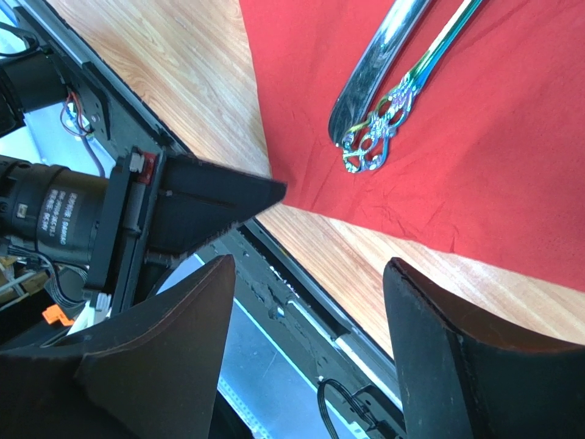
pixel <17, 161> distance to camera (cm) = 23
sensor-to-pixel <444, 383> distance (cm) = 8
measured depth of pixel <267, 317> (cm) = 43
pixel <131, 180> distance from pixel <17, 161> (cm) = 7
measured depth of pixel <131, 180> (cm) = 23
